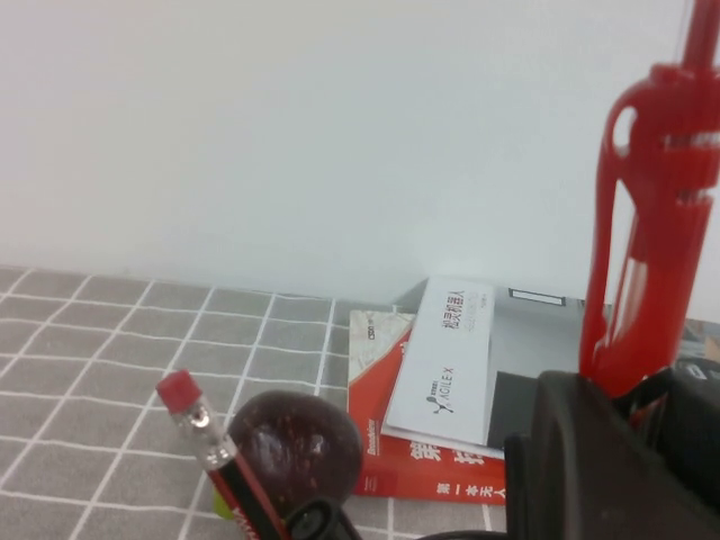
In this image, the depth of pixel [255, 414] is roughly 33.4 cm.
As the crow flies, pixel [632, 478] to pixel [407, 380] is 33.8 cm.
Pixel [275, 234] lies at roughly 53.7 cm from the camera.
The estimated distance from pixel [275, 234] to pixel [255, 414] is 22.8 cm.
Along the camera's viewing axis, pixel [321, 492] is 31.4 cm out.
